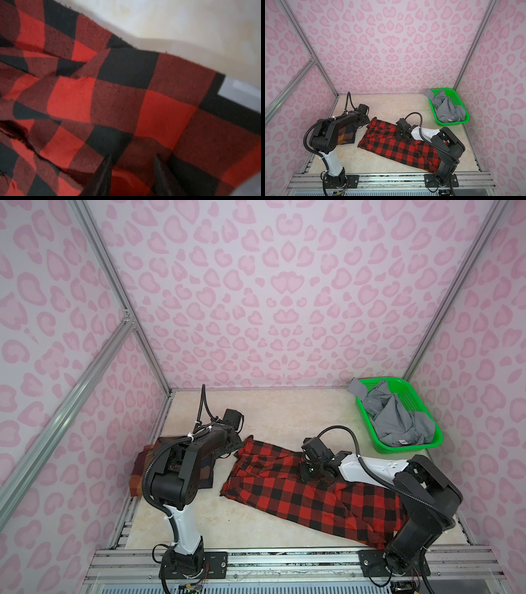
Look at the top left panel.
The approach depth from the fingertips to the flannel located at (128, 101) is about 2.3 centimetres.
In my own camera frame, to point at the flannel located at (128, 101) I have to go up.
